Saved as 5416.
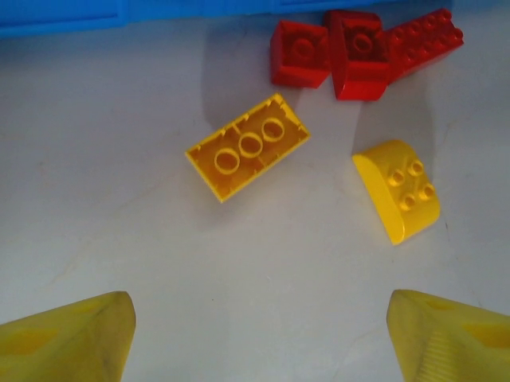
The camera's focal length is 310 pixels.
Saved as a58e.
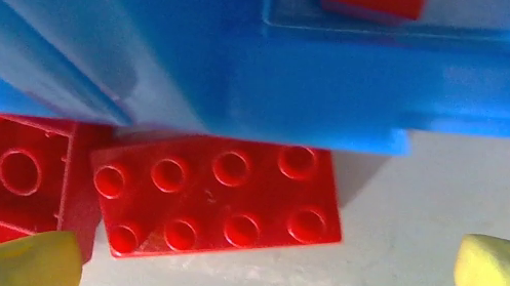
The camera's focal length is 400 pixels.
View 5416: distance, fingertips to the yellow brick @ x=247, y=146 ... 0.095 metres.
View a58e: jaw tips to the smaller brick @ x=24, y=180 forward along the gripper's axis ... 0.019 metres.
